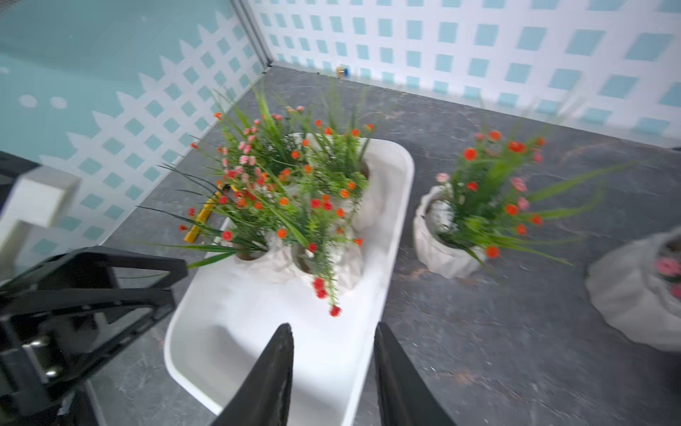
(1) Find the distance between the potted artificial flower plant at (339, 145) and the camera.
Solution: 269 millimeters
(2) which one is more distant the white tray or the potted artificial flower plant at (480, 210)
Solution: the white tray
